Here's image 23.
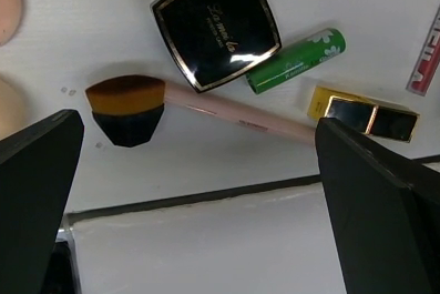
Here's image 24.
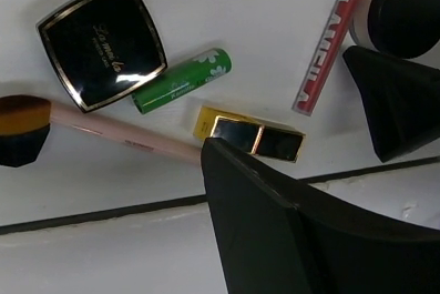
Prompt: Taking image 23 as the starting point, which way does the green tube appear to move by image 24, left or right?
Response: left

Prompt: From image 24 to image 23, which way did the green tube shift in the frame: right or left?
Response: right

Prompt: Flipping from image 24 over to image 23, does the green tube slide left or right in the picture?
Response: right

